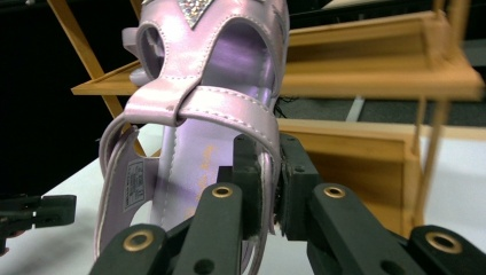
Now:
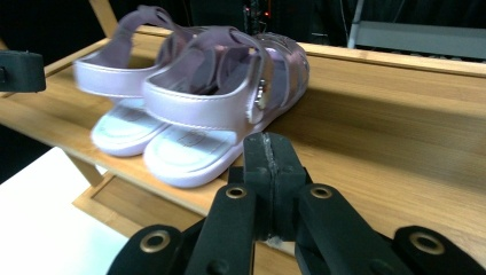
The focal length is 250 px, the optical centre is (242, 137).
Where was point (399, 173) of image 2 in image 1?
[339, 60]
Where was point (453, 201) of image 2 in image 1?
[367, 60]
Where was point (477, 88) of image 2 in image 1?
[403, 26]
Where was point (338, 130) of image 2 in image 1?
[305, 55]
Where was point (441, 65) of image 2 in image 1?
[382, 21]
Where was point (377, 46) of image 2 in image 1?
hidden
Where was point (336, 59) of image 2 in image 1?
[311, 34]
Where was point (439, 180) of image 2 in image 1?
[362, 57]
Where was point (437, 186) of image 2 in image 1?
[360, 59]
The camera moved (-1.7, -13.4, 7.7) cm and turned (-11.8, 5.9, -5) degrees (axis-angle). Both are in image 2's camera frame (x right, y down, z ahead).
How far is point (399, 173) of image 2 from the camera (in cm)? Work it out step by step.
In image 1: (339, 60)
Lens distortion: small
Corrected for the turn = (339, 60) rotated by (11.8, -5.9, 5) degrees = (326, 12)
Disparity in y = 12 - 173 = -161 px
Pixels from centre = 12 - 137 = -125 px
Depth = (focal length * move down - pixels from centre * move ahead) / disparity = (250 * (-13.4) - (-125) * 7.7) / (-161) = (-3350 - (-962.5)) / (-161) = -2387.5 / (-161) = 14.8 cm
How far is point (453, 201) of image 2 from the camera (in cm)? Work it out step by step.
In image 1: (367, 60)
Lens distortion: small
Corrected for the turn = (367, 60) rotated by (11.8, -5.9, 5) degrees = (354, 15)
Disparity in y = 15 - 201 = -186 px
Pixels from centre = 15 - 137 = -122 px
Depth = (focal length * move down - pixels from centre * move ahead) / disparity = (250 * (-13.4) - (-122) * 7.7) / (-186) = (-3350 - (-939.4)) / (-186) = -2410.6 / (-186) = 13.0 cm
